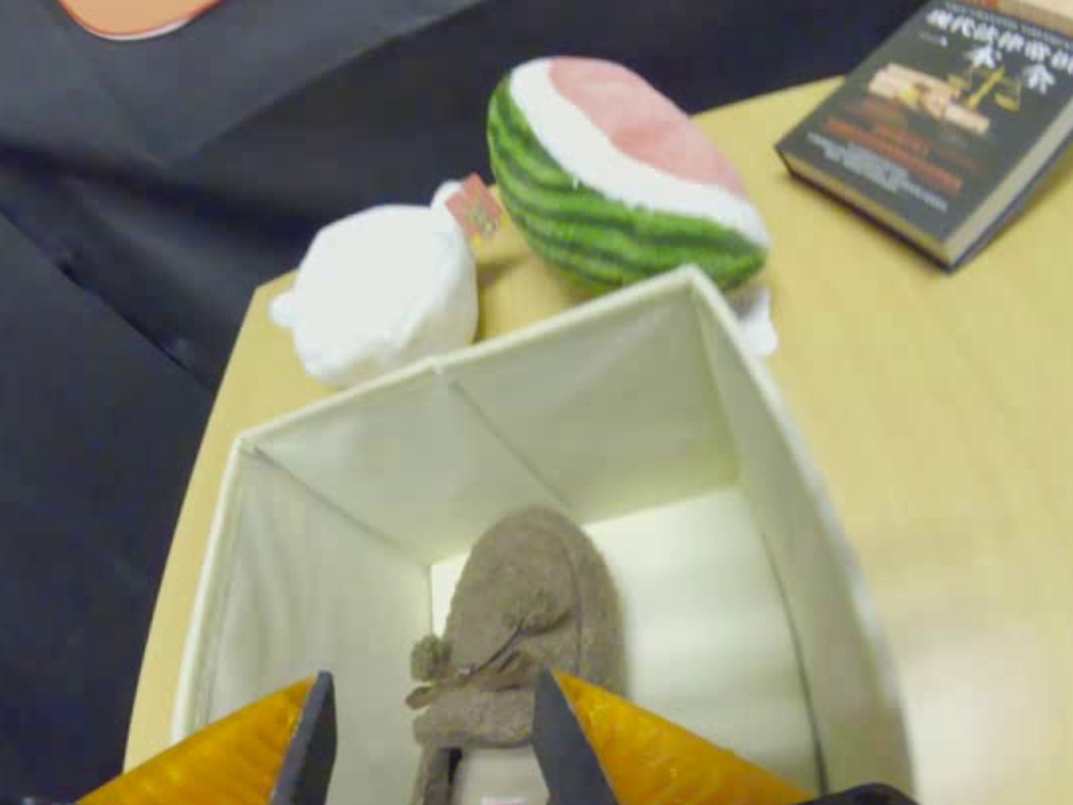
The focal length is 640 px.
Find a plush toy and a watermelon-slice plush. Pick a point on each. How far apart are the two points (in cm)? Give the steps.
Plush toy: pixel (375, 308), depth ≈ 40.9 cm
Watermelon-slice plush: pixel (621, 189), depth ≈ 32.4 cm
Gap in the image plane ≈ 15.6 cm
Depth gap = 40.9 - 32.4 = 8.5 cm
Straight-line distance = √(gap in the image plane² + depth gap²) = √(15.6² + 8.5²) = 17.8 cm
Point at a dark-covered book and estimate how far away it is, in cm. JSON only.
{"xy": [895, 125], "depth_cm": 32.8}
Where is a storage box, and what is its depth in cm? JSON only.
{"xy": [603, 417], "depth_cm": 25.6}
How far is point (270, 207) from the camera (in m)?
0.725
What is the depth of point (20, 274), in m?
0.706
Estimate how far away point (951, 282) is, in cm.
30.9
